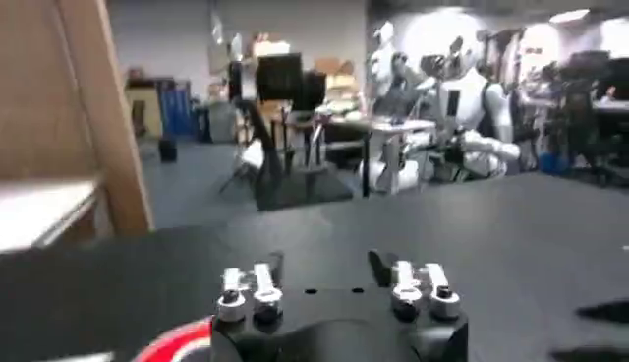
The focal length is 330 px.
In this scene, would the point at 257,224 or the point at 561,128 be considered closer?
the point at 257,224

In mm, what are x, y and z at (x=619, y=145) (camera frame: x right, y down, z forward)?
(2986, -350, 3138)

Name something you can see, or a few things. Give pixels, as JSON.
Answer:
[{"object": "shirt", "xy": [182, 344]}]

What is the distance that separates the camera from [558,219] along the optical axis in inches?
21.47

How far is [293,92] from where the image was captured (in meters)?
2.391

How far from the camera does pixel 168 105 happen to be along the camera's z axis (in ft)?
20.576

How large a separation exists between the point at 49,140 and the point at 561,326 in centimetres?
152.2

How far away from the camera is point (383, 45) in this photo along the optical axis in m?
2.996

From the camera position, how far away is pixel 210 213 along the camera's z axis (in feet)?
9.448

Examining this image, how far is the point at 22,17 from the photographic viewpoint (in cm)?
107.4

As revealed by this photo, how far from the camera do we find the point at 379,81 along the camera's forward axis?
3010mm

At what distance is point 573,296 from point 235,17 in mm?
7031

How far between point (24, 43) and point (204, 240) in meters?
1.115

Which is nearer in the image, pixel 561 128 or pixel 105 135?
pixel 105 135

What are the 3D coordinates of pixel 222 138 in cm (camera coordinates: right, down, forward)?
(-171.7, -82.0, 619.5)

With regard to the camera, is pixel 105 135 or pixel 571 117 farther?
pixel 571 117

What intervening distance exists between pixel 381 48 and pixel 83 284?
306.5 cm

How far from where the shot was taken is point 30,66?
1113mm
